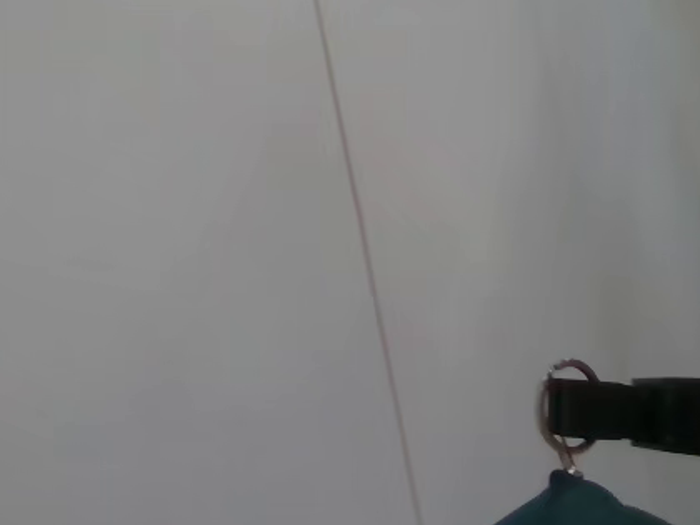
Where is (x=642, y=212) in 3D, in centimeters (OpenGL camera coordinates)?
(31.3, 5.4, -108.4)

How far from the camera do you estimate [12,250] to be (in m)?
0.502

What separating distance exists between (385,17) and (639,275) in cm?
40.9

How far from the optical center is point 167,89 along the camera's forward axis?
1.987 feet

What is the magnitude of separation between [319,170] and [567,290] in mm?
322

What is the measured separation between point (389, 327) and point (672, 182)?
23.14 inches

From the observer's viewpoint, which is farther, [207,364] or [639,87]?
[639,87]

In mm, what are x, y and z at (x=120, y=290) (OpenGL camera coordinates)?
(-122, -15, -544)

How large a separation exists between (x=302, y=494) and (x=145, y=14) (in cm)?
30.2

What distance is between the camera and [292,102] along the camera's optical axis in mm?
692

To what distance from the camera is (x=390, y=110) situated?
2.551 feet

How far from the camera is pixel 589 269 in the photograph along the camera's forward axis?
96.1 cm

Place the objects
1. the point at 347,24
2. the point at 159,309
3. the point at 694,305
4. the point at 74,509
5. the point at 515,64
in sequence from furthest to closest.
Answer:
the point at 694,305 → the point at 515,64 → the point at 347,24 → the point at 159,309 → the point at 74,509

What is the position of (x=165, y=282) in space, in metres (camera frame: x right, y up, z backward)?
(-0.103, -0.011, -0.569)

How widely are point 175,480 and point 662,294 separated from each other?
677 mm

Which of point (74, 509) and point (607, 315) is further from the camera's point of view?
point (607, 315)

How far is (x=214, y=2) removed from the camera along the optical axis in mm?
657

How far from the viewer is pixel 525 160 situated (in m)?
0.922

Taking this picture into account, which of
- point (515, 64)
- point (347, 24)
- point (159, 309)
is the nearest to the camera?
point (159, 309)

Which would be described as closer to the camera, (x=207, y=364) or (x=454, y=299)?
(x=207, y=364)

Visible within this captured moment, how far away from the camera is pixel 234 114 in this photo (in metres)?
0.645

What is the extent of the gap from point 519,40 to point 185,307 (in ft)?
1.732

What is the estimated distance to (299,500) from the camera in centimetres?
60.5
